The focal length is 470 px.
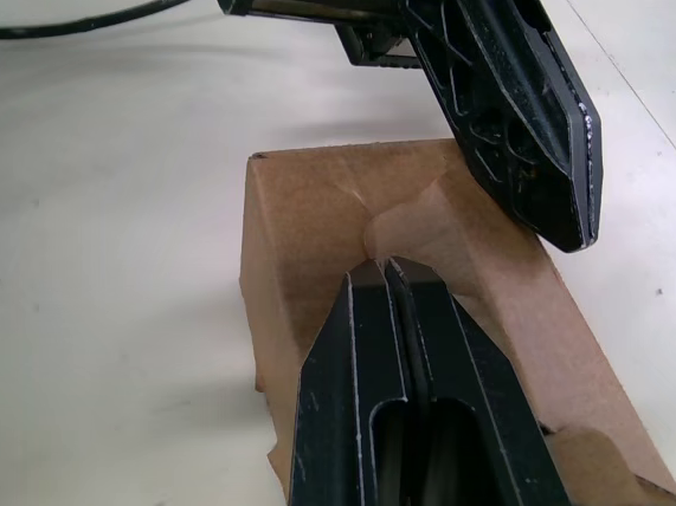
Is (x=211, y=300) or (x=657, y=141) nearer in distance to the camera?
(x=211, y=300)

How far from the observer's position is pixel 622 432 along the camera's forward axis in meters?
0.090

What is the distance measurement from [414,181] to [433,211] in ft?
0.034

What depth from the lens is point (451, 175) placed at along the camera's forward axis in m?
0.117

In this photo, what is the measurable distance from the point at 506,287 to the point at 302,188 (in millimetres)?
51

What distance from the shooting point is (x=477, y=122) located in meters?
0.115

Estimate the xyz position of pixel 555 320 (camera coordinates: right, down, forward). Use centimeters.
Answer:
(4.7, 1.5, 9.9)

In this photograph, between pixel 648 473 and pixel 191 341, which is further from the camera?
pixel 191 341

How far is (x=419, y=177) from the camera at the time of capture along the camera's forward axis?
11.6 cm

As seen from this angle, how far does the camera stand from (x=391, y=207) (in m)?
0.112

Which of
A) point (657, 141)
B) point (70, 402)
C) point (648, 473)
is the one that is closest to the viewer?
point (648, 473)

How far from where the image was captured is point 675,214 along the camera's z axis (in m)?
0.208

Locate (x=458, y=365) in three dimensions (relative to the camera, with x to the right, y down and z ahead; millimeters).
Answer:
(17, 16, 64)

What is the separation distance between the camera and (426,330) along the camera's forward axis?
2.71 inches

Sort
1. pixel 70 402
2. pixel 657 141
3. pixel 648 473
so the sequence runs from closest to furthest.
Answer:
pixel 648 473 → pixel 70 402 → pixel 657 141

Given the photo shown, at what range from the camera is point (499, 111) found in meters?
0.109

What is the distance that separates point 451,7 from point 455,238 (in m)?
0.056

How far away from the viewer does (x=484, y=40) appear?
0.347ft

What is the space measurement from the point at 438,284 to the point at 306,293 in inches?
1.12

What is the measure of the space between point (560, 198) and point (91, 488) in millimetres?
136

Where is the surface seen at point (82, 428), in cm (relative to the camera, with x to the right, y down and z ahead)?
(-7.0, 4.8, 12.4)

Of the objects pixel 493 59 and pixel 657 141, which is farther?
pixel 657 141

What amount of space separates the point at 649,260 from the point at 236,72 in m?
0.193
